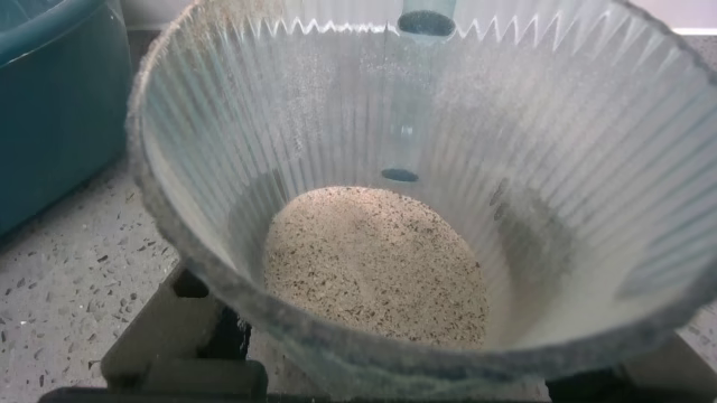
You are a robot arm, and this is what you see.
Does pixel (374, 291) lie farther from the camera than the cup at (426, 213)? No.
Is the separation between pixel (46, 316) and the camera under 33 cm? Yes.
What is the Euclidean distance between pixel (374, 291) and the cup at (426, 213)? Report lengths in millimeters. 44
